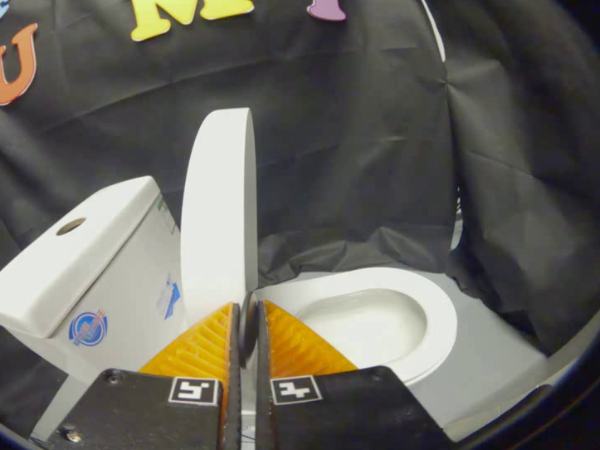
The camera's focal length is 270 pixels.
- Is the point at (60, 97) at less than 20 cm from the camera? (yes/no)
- no
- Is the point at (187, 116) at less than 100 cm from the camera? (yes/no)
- yes
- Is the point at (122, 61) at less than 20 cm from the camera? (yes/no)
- no
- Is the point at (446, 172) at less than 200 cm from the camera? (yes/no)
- yes
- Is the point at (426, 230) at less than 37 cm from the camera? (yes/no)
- no
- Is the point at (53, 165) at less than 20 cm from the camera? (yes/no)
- no
